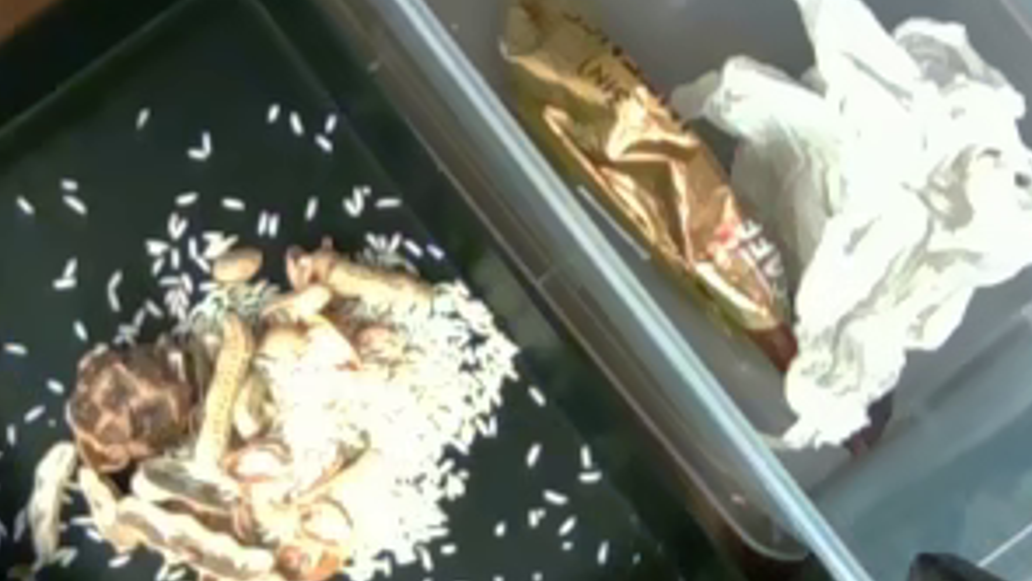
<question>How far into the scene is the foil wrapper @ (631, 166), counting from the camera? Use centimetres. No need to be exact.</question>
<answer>about 33 centimetres</answer>
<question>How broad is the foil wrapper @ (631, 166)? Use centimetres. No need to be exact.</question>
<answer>about 3 centimetres</answer>
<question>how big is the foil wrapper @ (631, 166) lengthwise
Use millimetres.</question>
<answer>about 117 millimetres</answer>
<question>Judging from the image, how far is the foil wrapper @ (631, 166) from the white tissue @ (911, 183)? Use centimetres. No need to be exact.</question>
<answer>about 8 centimetres</answer>
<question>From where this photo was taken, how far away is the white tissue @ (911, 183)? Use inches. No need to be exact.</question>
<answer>about 12 inches</answer>
